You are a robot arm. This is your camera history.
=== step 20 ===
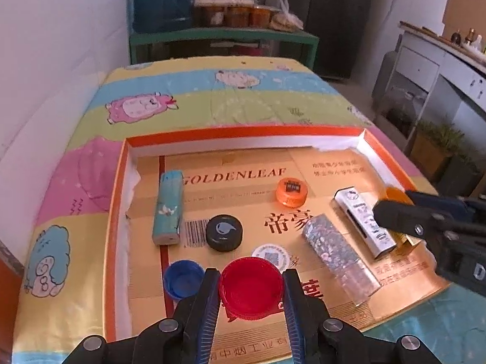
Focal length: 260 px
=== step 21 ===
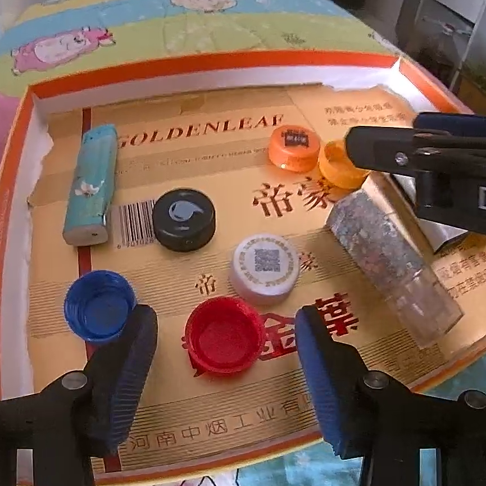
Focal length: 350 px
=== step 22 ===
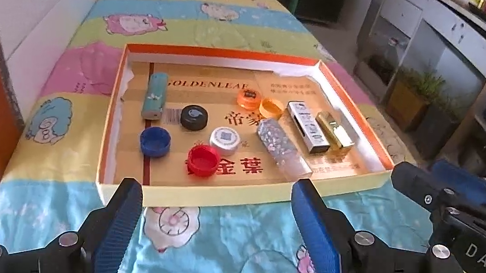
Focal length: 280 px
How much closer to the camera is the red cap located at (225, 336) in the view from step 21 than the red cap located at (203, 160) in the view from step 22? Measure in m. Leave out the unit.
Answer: 0.13
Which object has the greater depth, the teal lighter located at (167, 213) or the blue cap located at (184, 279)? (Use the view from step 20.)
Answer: teal lighter
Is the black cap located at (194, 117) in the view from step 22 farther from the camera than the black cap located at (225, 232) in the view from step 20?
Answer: yes
